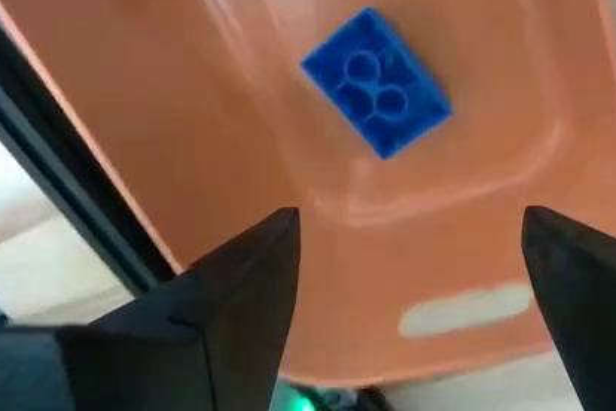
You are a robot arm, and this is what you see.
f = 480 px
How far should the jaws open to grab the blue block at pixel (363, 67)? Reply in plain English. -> About 3.3cm.
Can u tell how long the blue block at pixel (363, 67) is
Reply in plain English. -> Around 5.0cm long.
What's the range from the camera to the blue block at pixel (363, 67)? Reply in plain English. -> Roughly 17.6cm.
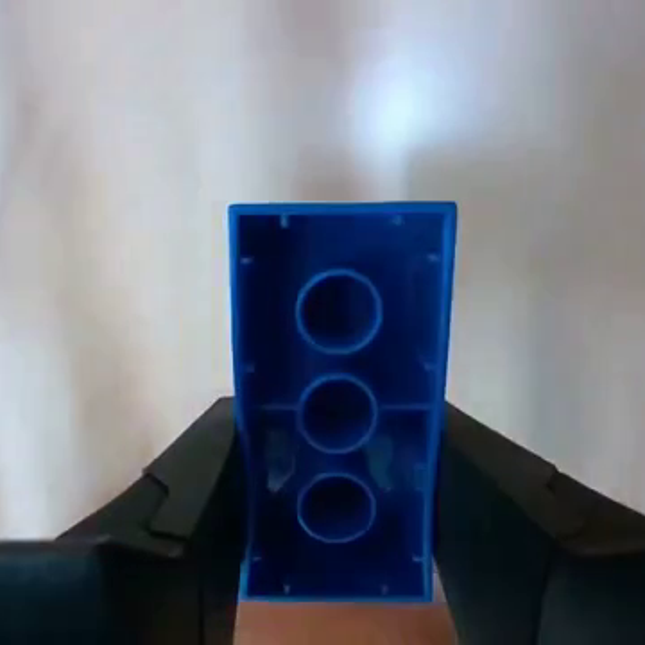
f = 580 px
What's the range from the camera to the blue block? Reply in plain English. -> Roughly 8.3cm.
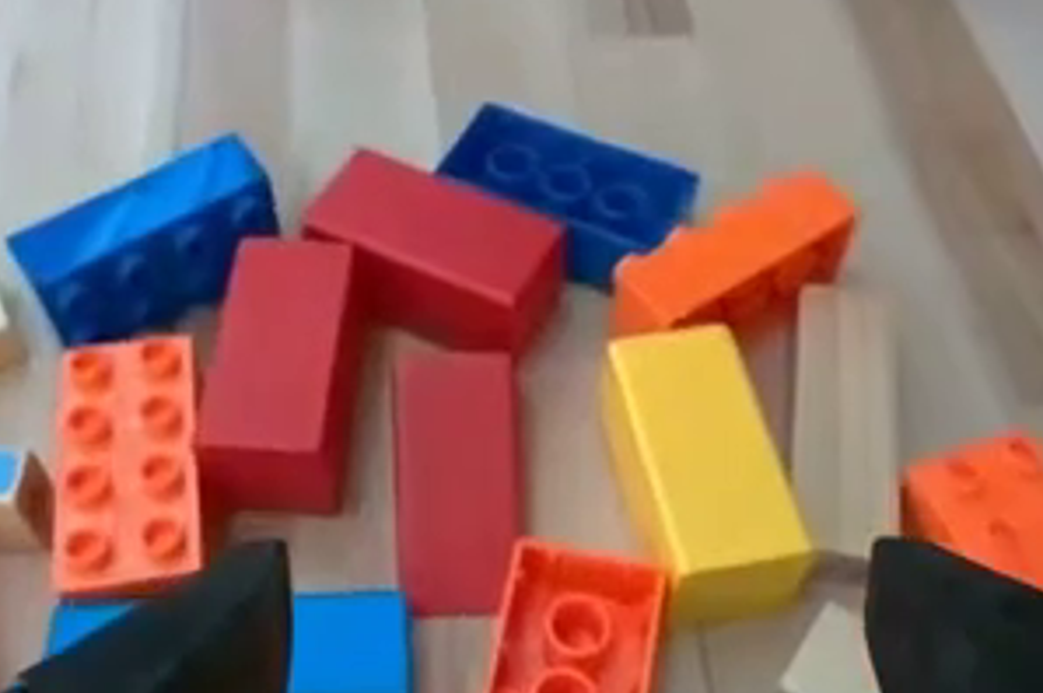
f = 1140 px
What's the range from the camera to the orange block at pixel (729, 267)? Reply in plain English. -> Roughly 27.2cm.
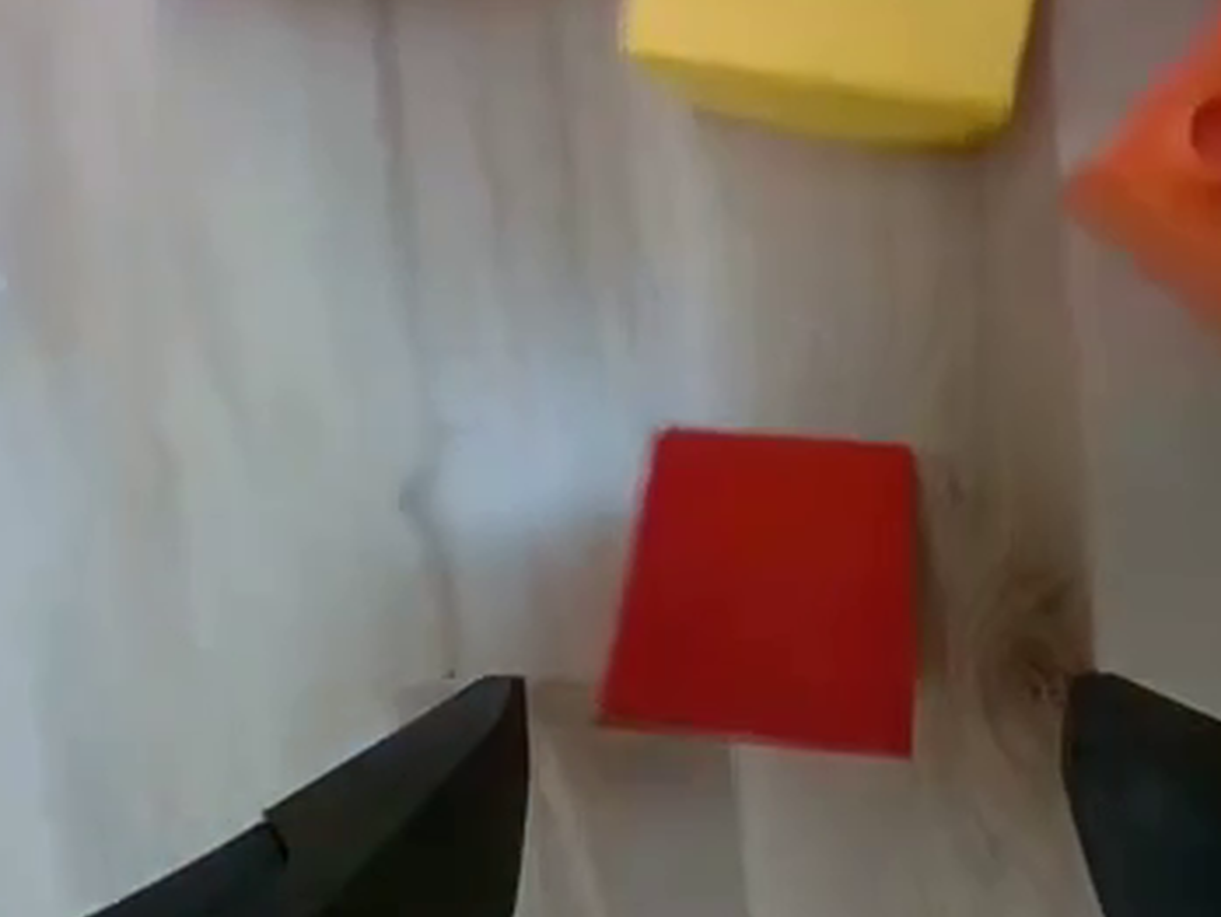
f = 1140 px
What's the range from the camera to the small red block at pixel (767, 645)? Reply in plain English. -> Roughly 11.1cm.
